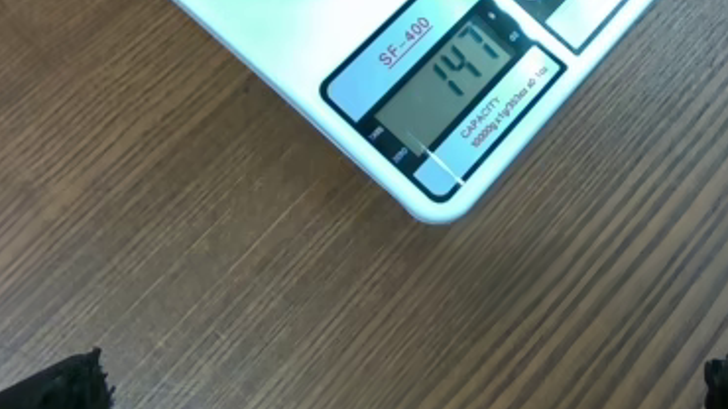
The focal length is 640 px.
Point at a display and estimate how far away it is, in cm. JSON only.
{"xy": [469, 59], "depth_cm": 21.6}
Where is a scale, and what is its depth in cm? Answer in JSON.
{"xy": [425, 2], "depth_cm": 21.8}
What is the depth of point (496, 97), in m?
0.215
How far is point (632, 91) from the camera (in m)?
0.238
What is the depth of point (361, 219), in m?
0.218
